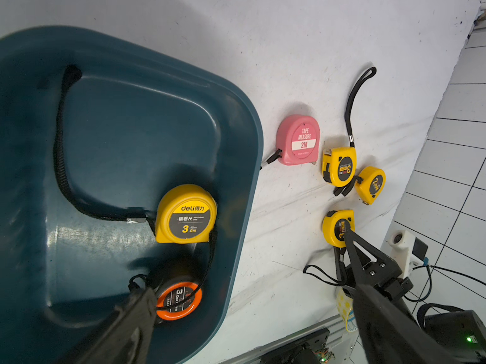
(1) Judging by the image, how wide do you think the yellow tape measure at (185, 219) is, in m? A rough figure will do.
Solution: Approximately 0.06 m.
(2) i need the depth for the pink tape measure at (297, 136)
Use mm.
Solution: Approximately 257 mm.
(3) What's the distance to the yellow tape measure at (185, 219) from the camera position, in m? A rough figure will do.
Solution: Approximately 0.20 m.
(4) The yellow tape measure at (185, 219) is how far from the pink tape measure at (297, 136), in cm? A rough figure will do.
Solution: Approximately 16 cm.
